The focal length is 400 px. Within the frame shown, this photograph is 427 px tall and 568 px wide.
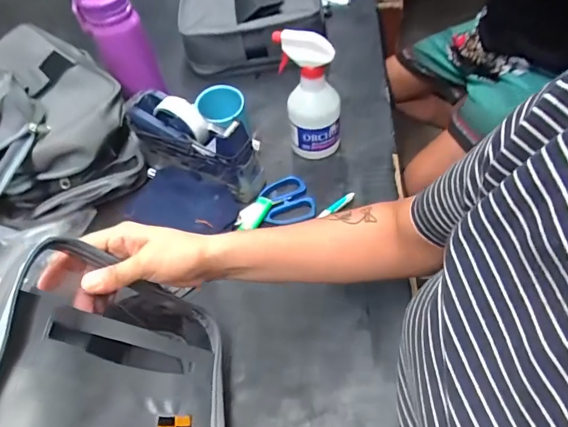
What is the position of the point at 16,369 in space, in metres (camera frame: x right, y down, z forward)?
(-0.176, 0.102, 0.263)

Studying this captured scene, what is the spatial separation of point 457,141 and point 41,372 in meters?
0.919

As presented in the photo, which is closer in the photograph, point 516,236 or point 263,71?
point 516,236

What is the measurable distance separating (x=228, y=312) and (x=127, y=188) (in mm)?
255

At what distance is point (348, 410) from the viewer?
0.417m

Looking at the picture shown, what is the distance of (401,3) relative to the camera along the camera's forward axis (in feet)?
4.038

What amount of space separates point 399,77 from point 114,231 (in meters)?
0.953

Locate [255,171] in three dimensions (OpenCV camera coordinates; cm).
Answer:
(-4.0, -6.0, 57.6)

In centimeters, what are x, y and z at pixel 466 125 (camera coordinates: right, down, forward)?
(42.3, -20.3, 93.0)

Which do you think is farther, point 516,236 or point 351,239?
point 351,239

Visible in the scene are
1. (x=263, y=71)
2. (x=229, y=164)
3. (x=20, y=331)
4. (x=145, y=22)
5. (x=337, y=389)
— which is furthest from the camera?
(x=145, y=22)

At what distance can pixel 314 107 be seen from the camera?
56.3 centimetres

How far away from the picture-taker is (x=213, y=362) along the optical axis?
41.7 centimetres

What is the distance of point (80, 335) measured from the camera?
322 millimetres

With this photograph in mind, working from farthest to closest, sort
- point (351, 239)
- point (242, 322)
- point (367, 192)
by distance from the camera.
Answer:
1. point (367, 192)
2. point (242, 322)
3. point (351, 239)

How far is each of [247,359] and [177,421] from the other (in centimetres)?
11.7

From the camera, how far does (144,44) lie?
653 millimetres

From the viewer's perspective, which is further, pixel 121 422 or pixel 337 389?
pixel 337 389

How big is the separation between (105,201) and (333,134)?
358mm

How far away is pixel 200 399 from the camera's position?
0.373m

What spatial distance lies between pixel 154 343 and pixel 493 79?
91.1 centimetres

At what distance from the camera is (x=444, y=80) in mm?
1120

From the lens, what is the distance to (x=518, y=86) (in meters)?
0.903
